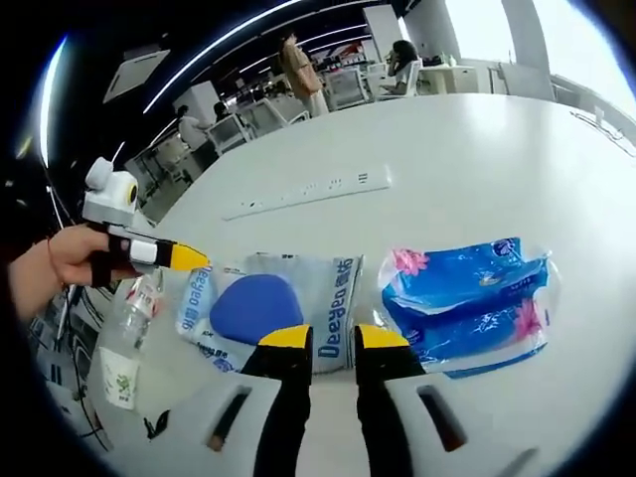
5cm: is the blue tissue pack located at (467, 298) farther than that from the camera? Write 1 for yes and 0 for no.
1
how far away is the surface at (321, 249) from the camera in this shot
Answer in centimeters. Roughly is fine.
22
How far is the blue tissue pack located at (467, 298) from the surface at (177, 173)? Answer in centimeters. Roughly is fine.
487
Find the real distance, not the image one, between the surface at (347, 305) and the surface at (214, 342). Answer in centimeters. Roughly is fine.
15
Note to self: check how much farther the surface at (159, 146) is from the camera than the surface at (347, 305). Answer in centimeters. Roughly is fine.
331
